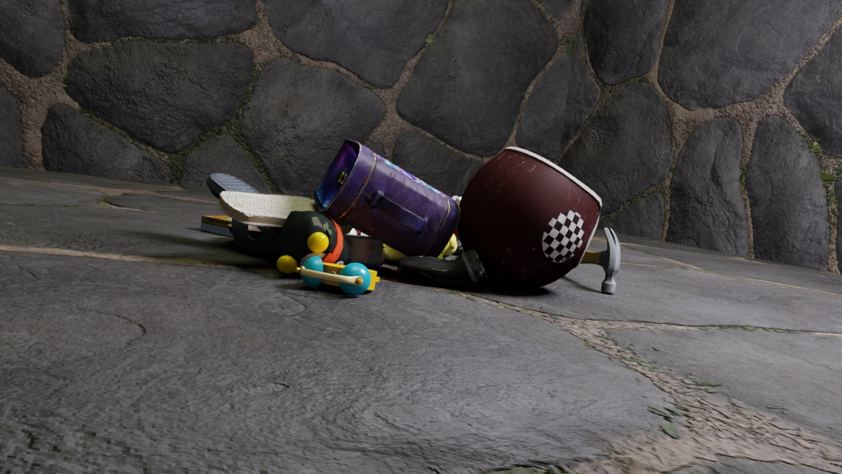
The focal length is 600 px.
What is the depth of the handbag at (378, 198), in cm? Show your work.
Edge pixels: (326, 171), (449, 241)
Physical size across the view: about 23.2 cm
Apparent size = sqrt((449 - 326)^2 + (241 - 171)^2) = 142 px
Distance from the camera = focal length * physical size / apparent size = 600 * 23.2 / 142 = 98.0 cm
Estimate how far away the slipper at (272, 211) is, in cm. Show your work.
Edge pixels: (219, 203), (316, 210)
Physical size across the view: about 15.9 cm
Apparent size = sqrt((316 - 219)^2 + (210 - 203)^2) = 97 px
Distance from the camera = focal length * physical size / apparent size = 600 * 15.9 / 97 = 98.4 cm
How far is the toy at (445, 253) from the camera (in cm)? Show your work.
Edge pixels: (383, 255), (458, 244)
Physical size across the view: about 15.0 cm
Apparent size = sqrt((458 - 383)^2 + (255 - 244)^2) = 76 px
Distance from the camera = focal length * physical size / apparent size = 600 * 15.0 / 76 = 118.4 cm
